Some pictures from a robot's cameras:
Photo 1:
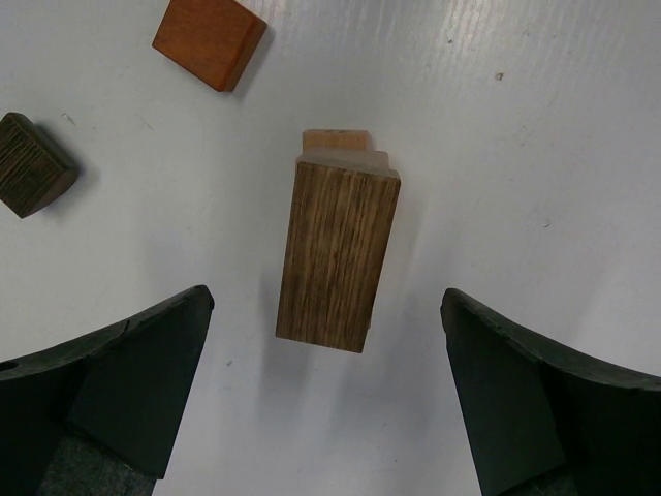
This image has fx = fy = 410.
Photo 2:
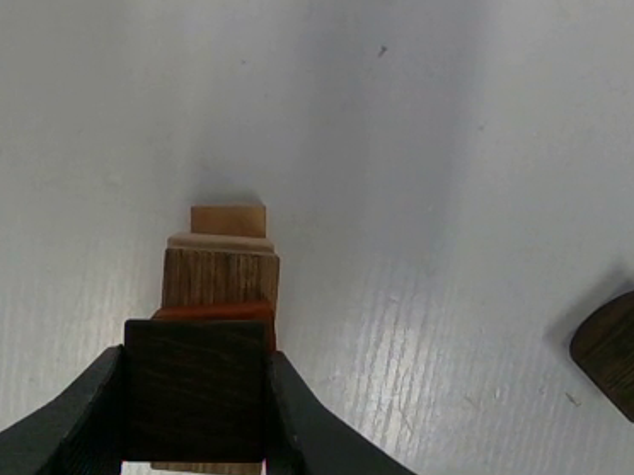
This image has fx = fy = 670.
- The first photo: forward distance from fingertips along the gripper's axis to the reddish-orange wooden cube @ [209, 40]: 2.6 inches.
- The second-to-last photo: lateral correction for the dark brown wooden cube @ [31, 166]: Left.
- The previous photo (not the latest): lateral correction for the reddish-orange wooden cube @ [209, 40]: 1.6 inches left.
